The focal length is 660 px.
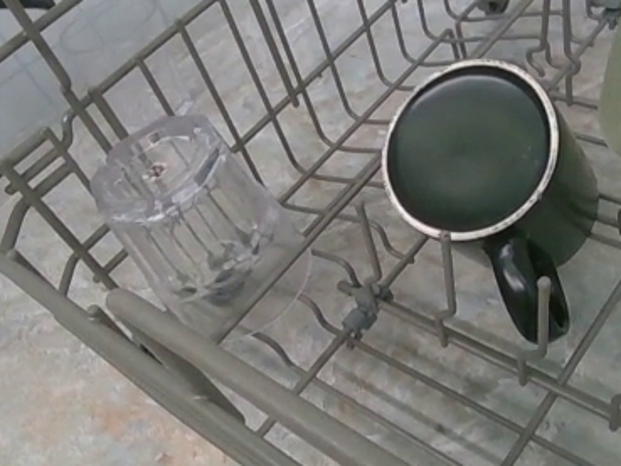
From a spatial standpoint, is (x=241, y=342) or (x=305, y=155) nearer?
(x=241, y=342)

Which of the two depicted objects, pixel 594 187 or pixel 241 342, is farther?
pixel 241 342

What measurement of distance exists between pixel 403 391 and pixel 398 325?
0.140 feet

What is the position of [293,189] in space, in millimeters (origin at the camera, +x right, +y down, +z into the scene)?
(-11, -31, 478)

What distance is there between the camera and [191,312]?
33.0 centimetres

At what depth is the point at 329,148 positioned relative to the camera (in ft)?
1.67

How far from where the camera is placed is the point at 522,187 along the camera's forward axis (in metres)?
0.27

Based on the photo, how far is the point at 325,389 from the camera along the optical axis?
0.33 meters

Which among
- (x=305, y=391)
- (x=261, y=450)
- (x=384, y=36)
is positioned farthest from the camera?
(x=384, y=36)

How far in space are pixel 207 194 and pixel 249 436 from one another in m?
0.14

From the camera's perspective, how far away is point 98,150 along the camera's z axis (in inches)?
23.84

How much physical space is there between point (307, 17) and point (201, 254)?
0.42 m

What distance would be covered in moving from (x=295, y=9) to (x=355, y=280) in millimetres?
409

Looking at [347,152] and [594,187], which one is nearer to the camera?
[594,187]

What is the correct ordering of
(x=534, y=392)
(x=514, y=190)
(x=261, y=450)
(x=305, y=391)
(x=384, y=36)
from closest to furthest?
(x=261, y=450)
(x=514, y=190)
(x=534, y=392)
(x=305, y=391)
(x=384, y=36)

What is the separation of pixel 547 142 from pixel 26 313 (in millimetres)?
383

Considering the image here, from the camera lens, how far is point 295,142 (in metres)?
0.53

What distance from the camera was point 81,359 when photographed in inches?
17.18

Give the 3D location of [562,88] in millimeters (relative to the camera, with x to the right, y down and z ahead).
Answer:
(176, -101, 453)

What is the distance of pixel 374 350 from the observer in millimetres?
363

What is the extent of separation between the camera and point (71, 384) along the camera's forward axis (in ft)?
1.39

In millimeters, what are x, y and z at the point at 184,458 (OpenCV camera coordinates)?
(-69, 124, 360)

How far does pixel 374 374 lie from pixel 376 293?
0.05 meters
